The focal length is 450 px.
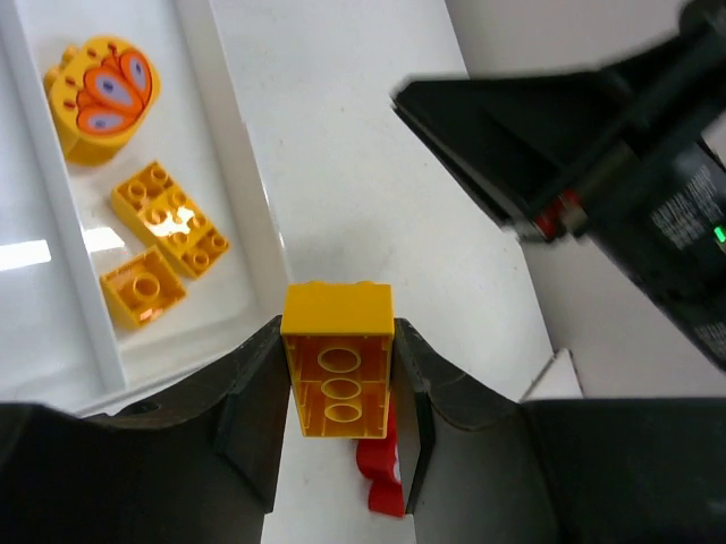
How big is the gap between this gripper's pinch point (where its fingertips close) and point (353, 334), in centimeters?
2.3

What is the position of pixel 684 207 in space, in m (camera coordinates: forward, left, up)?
(0.177, -0.128, 0.028)

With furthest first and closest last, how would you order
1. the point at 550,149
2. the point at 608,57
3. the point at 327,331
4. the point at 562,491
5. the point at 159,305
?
the point at 608,57
the point at 159,305
the point at 550,149
the point at 327,331
the point at 562,491

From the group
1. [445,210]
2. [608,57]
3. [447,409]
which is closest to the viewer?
[447,409]

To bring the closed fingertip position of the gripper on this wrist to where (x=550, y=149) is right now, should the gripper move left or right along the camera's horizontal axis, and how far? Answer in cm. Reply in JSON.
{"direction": "right", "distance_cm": 8.2}

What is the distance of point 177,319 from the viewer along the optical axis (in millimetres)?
255

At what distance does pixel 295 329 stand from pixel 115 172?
7.12 inches

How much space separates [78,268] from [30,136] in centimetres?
7.0

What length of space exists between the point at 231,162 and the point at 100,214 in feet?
0.273

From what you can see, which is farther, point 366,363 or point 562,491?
point 366,363

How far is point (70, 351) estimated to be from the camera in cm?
21.4

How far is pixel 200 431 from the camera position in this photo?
63 mm

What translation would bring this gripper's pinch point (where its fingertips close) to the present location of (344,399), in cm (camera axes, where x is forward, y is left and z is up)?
(0.3, 0.1, -2.6)

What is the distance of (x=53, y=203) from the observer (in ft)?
0.712

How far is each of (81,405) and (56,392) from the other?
12 mm

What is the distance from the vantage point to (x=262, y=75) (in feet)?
1.095

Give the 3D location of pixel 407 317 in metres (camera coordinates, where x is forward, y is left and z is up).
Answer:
(0.409, -0.039, -0.036)

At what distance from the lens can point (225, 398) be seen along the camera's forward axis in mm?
81

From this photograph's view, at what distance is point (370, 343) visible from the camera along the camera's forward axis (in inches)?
5.29

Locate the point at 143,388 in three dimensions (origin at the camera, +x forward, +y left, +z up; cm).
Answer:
(22.8, 11.5, -5.7)

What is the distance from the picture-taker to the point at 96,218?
0.232m

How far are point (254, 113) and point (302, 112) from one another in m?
0.048

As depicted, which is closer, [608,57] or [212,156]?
[212,156]

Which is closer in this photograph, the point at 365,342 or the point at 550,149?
the point at 365,342

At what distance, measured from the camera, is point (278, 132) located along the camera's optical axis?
337 mm

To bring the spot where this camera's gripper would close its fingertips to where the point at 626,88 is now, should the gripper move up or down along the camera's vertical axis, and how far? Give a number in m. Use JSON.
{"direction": "up", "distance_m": 0.090}

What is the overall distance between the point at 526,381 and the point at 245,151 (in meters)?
0.445
